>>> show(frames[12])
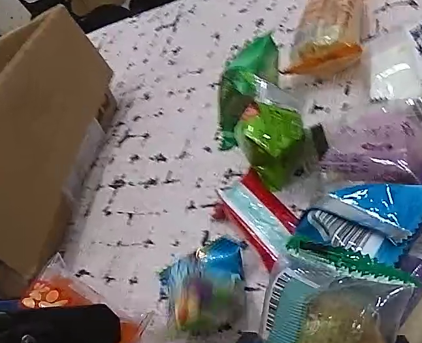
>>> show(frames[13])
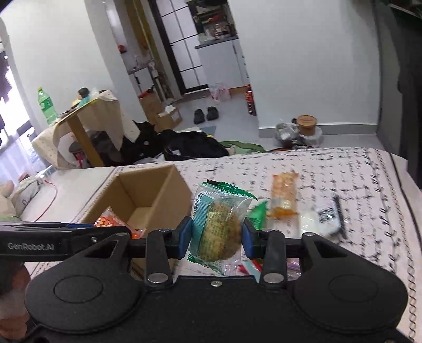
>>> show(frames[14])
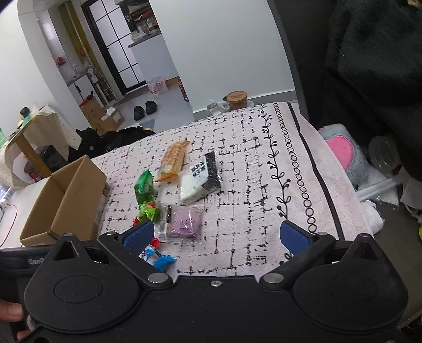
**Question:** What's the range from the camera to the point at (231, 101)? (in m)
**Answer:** 1.185 meters

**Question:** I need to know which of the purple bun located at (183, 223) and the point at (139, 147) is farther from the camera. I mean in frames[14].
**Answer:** the point at (139, 147)

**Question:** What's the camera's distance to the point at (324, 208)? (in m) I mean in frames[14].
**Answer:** 0.197 meters

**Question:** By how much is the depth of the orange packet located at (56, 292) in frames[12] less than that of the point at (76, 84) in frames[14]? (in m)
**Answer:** 1.848 meters

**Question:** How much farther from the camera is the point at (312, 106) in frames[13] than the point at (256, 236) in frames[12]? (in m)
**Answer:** 0.945 meters

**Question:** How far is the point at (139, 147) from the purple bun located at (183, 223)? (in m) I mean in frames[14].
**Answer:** 0.287 meters

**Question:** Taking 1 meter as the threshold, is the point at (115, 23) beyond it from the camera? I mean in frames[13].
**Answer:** yes

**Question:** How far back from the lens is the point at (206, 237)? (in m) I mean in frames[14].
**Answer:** 0.242 meters

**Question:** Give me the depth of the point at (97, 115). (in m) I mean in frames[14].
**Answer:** 1.760 meters

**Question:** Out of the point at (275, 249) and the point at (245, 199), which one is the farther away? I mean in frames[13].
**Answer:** the point at (245, 199)

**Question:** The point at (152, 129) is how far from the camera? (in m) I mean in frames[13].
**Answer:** 1.524 meters

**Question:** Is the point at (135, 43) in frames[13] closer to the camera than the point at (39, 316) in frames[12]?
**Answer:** no

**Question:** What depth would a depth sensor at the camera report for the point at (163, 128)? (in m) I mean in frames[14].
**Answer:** 1.549 meters

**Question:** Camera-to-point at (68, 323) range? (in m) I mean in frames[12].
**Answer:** 0.129 meters

